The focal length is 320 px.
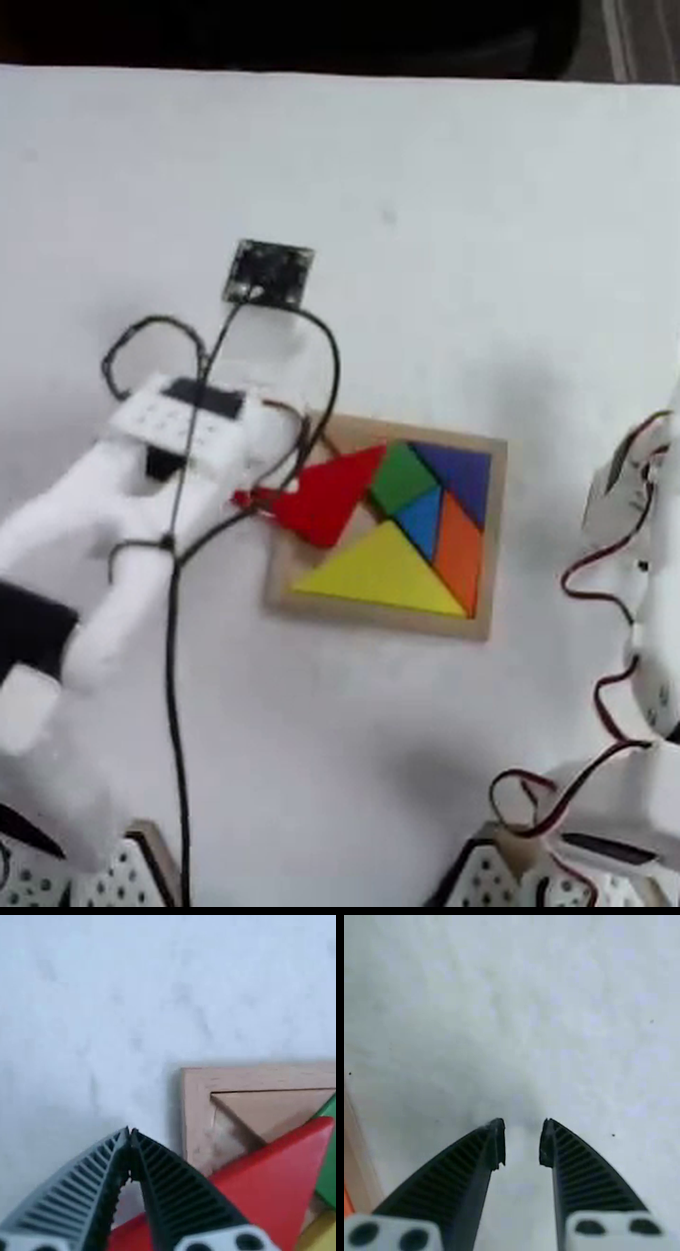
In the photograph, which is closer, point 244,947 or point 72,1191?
point 72,1191

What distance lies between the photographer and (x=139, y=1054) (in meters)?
0.124

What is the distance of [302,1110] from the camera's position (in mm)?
122

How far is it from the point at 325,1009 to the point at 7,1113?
13.3 cm

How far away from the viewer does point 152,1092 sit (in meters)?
0.125

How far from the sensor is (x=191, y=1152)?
119 mm

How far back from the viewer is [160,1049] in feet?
0.410

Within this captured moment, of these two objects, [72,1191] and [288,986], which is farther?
[288,986]

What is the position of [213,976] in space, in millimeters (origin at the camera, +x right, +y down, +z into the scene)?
(18, -42, 127)

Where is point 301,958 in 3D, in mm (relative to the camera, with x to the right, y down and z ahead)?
(53, -50, 131)

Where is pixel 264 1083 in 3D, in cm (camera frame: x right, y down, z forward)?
(3.6, 0.0, 12.0)

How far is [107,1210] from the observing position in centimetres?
9.3

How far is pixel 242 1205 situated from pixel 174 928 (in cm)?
10.6

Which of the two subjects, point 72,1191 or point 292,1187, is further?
point 292,1187

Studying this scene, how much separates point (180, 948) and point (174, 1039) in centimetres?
3.6

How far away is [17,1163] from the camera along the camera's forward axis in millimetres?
120

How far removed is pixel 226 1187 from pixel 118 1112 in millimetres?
49

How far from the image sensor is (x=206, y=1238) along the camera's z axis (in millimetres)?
73

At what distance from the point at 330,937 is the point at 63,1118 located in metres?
0.129

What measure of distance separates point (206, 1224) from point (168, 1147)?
1.84 inches

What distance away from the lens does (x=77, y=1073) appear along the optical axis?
0.121m
